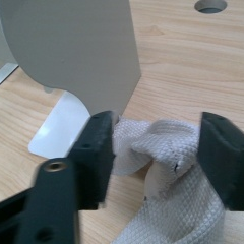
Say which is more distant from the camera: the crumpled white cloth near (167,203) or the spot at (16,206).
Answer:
the crumpled white cloth near (167,203)
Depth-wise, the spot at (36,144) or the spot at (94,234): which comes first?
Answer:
the spot at (94,234)
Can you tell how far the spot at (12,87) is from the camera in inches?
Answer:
12.6 inches
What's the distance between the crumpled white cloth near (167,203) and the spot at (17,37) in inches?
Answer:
5.7 inches
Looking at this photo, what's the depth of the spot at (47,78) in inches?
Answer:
5.9 inches
